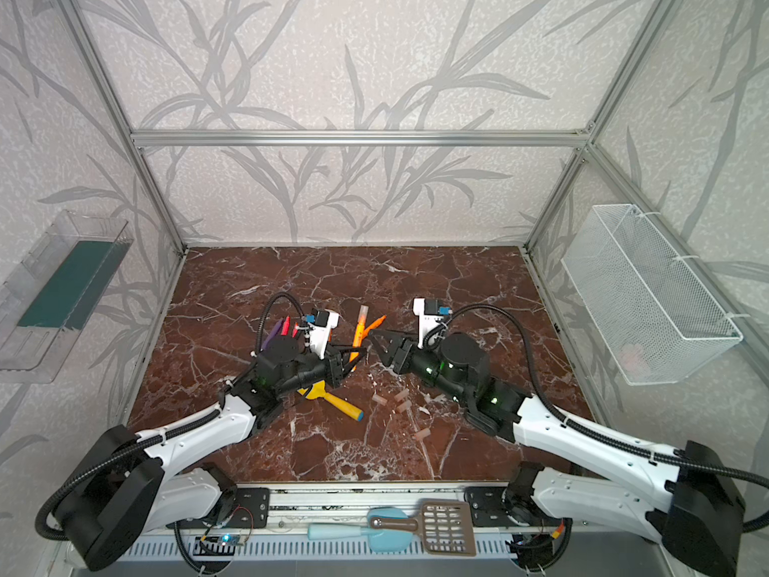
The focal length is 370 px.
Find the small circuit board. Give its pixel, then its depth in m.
(225, 543), 0.711 m
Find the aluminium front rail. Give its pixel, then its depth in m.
(421, 521), 0.721 m
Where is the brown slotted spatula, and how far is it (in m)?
(444, 525), 0.740 m
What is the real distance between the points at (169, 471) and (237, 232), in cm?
88.1
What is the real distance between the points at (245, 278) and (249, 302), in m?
0.102
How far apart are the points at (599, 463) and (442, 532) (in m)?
0.385
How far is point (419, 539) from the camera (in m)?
0.708
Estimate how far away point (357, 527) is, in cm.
72.4
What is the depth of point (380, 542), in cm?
71.8
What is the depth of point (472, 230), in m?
1.257
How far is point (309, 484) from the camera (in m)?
0.795
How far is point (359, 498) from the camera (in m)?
0.774
